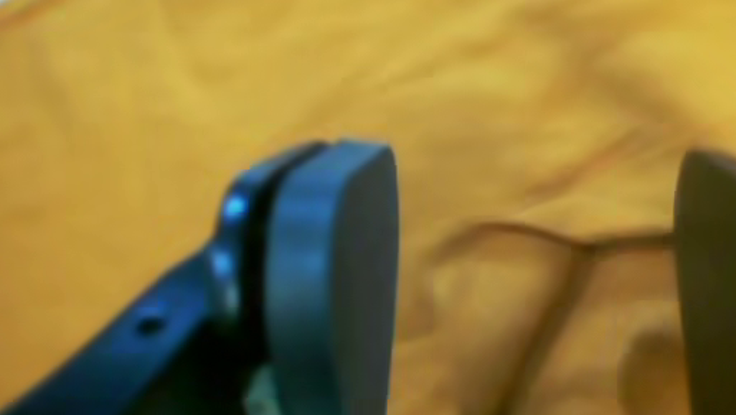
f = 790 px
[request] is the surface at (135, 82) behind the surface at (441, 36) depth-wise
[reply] yes
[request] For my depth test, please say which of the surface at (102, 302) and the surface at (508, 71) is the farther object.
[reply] the surface at (102, 302)
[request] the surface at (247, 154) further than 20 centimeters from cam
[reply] yes
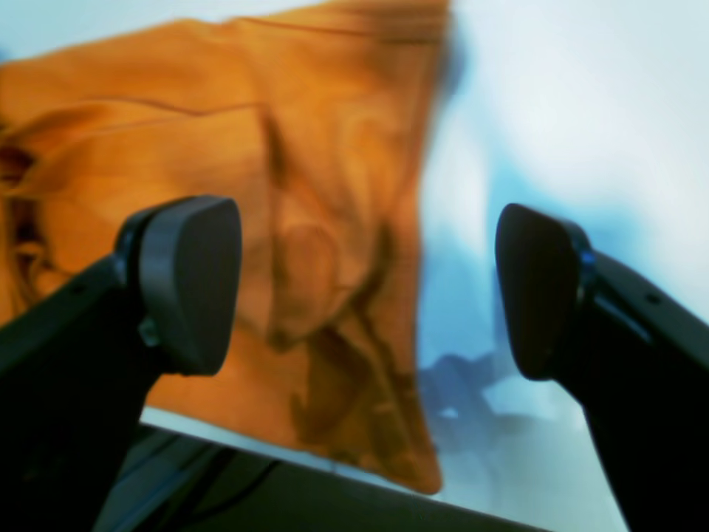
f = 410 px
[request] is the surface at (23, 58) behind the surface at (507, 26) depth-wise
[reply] yes
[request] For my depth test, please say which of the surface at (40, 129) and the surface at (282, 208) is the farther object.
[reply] the surface at (40, 129)
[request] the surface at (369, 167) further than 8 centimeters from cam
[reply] yes
